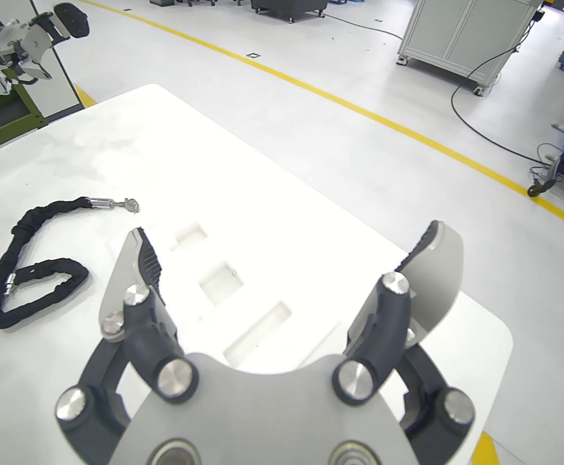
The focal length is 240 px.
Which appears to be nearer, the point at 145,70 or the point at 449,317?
the point at 449,317

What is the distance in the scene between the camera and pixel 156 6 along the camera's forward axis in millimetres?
3021

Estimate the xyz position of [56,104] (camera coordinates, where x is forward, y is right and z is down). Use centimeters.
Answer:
(147.8, -159.0, -89.5)

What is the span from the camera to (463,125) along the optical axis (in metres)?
1.785

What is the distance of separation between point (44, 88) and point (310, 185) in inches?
73.86

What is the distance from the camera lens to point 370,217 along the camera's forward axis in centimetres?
122.0

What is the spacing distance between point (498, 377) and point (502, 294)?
3.301 ft

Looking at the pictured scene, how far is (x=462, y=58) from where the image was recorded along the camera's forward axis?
203.5cm

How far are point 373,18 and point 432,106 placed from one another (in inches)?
102.69

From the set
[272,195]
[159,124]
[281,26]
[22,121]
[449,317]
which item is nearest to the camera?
[449,317]

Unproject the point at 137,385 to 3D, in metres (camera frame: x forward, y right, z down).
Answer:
(0.293, -0.181, 0.191)

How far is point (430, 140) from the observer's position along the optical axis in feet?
5.355

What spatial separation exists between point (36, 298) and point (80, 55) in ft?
9.835

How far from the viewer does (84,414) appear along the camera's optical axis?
2.34 inches

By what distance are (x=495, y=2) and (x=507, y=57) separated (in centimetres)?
45.9

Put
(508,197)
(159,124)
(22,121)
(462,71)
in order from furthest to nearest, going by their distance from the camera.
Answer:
(462,71)
(508,197)
(22,121)
(159,124)

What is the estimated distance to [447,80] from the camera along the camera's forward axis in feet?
7.367

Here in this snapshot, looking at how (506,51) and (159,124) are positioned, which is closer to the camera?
(159,124)

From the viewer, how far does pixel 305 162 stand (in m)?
1.412

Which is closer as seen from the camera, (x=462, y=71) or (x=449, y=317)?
(x=449, y=317)

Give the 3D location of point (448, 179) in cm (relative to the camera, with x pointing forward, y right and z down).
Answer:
(142.2, 101.8, -32.0)

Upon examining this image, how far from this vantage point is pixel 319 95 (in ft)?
6.062

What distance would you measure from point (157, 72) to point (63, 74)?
70.9 centimetres
